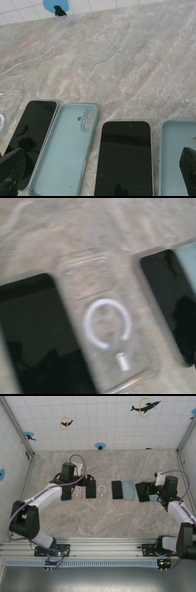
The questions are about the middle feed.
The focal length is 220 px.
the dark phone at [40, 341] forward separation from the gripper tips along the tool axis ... 92mm
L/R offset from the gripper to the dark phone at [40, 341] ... 45mm to the left
